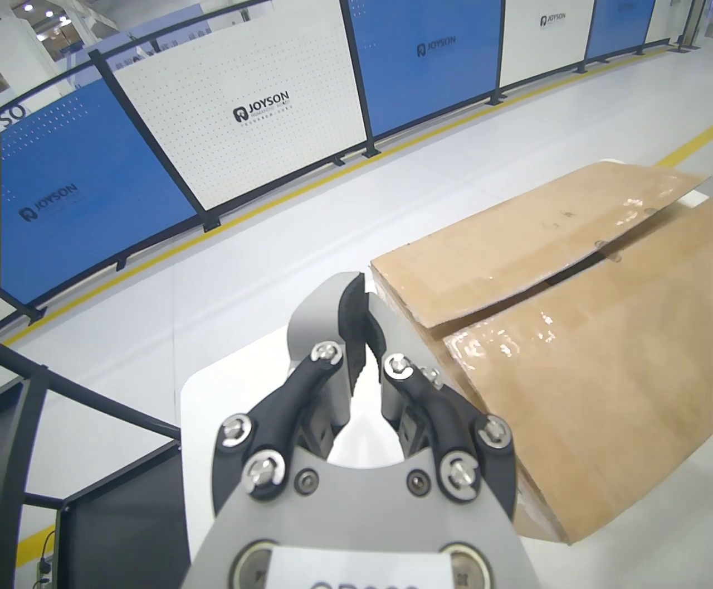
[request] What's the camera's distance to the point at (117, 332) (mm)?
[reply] Looks like 1478 mm.
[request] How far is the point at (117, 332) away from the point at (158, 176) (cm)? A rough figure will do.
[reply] I'd say 105 cm.
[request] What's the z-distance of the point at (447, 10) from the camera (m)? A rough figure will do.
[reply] About 1.88 m from the camera.
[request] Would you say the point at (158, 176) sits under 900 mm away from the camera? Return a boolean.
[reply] False
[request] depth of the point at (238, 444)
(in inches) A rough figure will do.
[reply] Close to 3 in.
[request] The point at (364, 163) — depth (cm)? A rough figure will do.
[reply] 223 cm or so.
